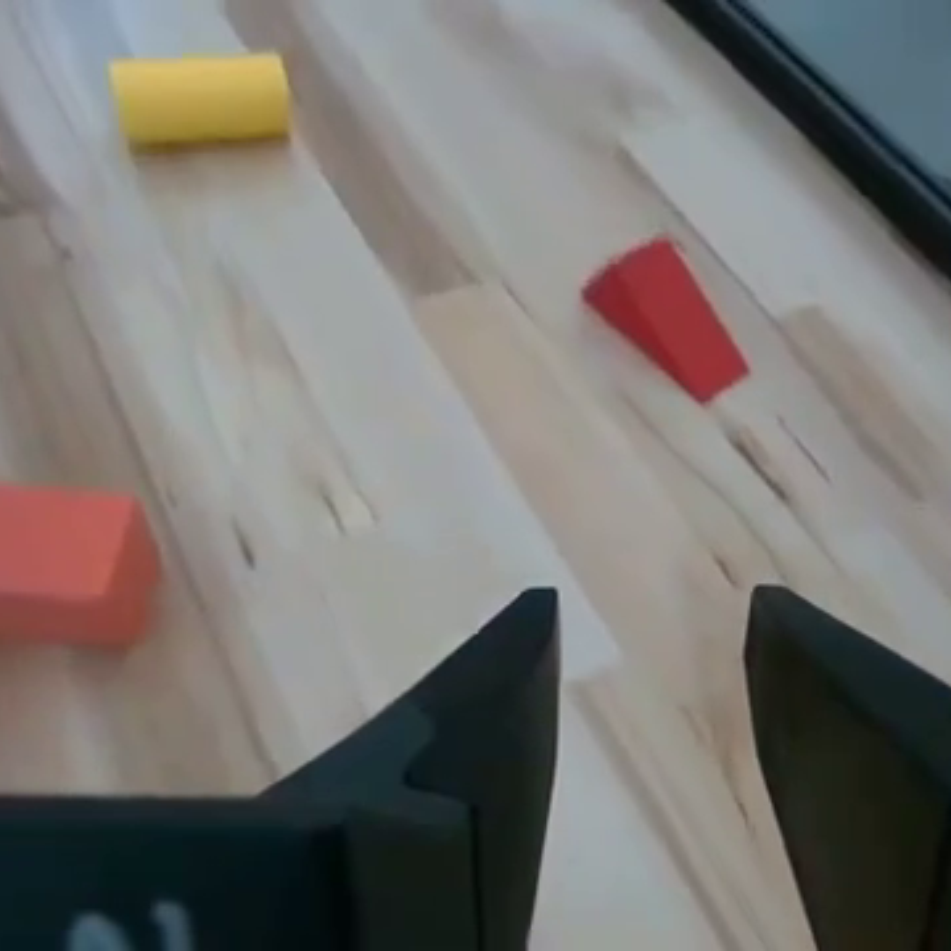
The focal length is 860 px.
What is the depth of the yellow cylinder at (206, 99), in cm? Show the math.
Real size ≈ 6.0 cm
Edge pixels: (116, 105), (288, 95)
Apparent size = √((288 − 116)² + (105 − 95)²) = 172 px
Depth = focal length × real size ÷ apparent size = 860 × 6.0 ÷ 172 = 30.0 cm
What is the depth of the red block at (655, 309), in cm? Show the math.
Real size ≈ 5.9 cm
Edge pixels: (620, 257), (712, 395)
Apparent size = √((712 − 620)² + (395 − 257)²) = 166 px
Depth = focal length × real size ÷ apparent size = 860 × 5.9 ÷ 166 = 30.6 cm
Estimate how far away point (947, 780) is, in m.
0.060
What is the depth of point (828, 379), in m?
0.324
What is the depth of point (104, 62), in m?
0.347
